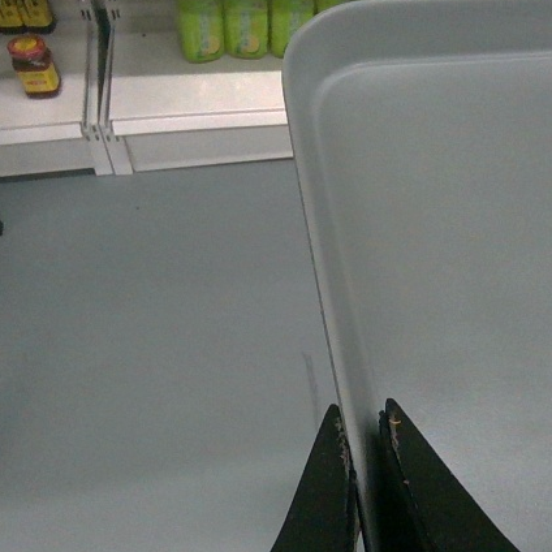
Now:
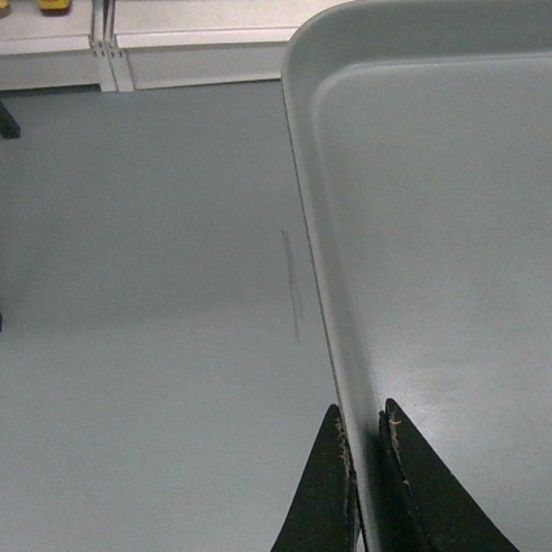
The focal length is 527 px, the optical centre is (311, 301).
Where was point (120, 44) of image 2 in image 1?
[116, 131]
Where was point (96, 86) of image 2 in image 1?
[91, 170]
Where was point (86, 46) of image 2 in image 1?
[78, 134]
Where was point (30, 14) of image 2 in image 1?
[14, 97]
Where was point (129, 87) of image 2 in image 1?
[127, 170]
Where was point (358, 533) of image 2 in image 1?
on the gripper
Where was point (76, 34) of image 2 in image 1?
[66, 122]
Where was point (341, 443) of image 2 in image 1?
on the gripper
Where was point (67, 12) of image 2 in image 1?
[56, 94]
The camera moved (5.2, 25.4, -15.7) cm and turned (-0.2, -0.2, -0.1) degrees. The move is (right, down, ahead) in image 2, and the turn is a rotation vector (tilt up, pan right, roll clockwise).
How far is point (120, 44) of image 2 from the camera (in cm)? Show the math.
Match in image 1: (116, 131)
Lens distortion: small
With the camera's turn undone = (116, 131) rotated by (0.2, 0.2, 0.1) degrees = (118, 129)
Parallax in y = 129 − 44 = 85 px
Pixels from centre = 129 − 301 = -172 px
Depth = (focal length × move down − pixels from centre × move ahead) ÷ parallax = (527 × 25.4 − (-172) × (-15.7)) ÷ 85 = (13385.8 − 2700.4) ÷ 85 = 10685.4 ÷ 85 = 125.7 cm
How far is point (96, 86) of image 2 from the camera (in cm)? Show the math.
Match in image 1: (91, 170)
Lens distortion: small
With the camera's turn undone = (91, 170) rotated by (0.2, 0.2, 0.1) degrees = (93, 168)
Parallax in y = 168 − 86 = 82 px
Pixels from centre = 168 − 301 = -133 px
Depth = (focal length × move down − pixels from centre × move ahead) ÷ parallax = (527 × 25.4 − (-133) × (-15.7)) ÷ 82 = (13385.8 − 2088.1) ÷ 82 = 11297.7 ÷ 82 = 137.8 cm
